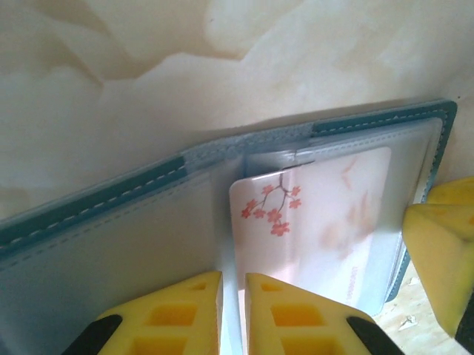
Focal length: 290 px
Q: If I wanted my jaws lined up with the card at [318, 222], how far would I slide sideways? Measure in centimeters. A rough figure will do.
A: 3 centimeters right
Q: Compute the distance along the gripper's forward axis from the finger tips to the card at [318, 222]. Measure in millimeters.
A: roughly 12 millimeters
